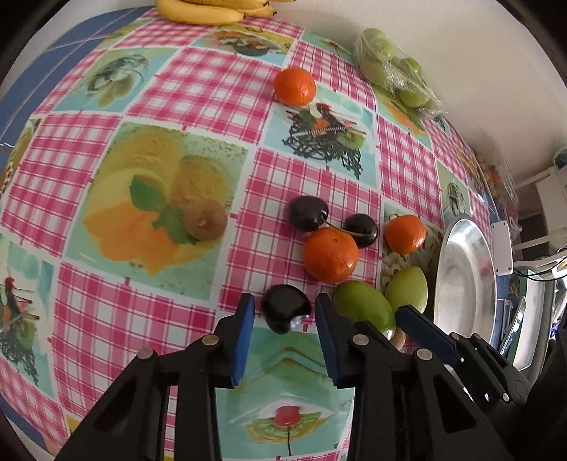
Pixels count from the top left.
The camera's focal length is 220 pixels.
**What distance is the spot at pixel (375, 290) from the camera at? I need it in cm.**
It's 13.8 centimetres away.

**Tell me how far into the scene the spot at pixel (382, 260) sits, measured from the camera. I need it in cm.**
About 17.8 centimetres from the camera.

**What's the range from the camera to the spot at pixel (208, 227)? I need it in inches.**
Somewhere near 4.5 inches.

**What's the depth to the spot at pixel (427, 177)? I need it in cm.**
Its depth is about 23.3 centimetres.

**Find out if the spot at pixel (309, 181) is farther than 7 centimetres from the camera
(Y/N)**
Y

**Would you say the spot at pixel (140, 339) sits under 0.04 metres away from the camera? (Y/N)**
N

